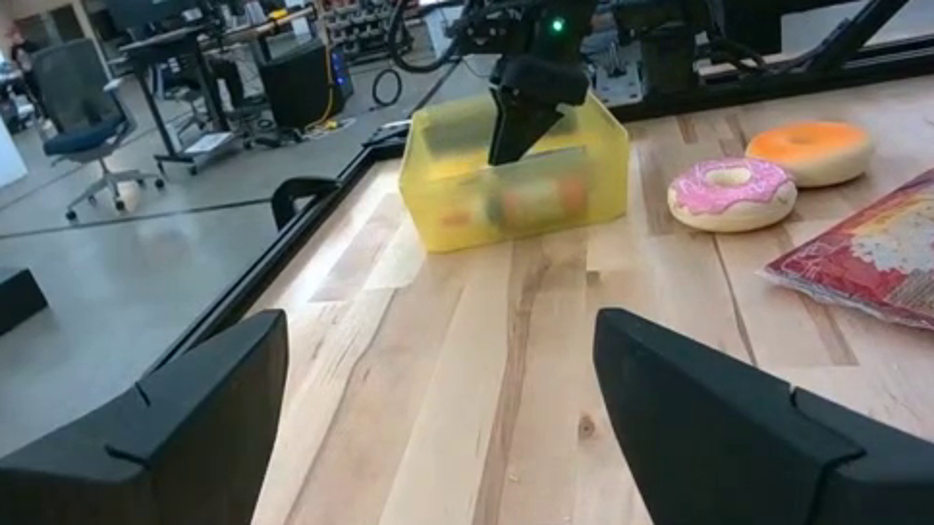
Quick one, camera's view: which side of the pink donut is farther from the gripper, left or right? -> right
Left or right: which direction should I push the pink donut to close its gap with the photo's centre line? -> left
